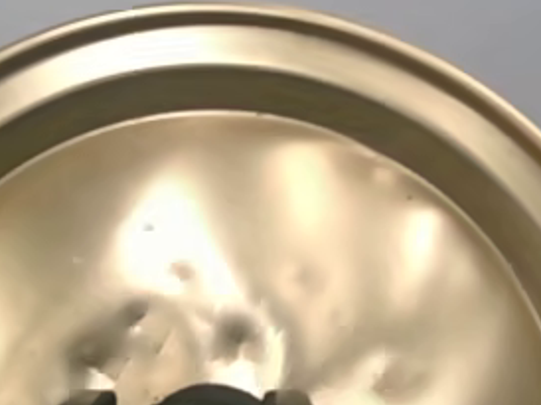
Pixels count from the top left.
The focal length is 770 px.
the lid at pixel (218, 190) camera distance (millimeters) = 146
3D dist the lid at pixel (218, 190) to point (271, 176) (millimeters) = 10
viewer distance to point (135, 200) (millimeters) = 146
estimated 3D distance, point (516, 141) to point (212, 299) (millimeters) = 62
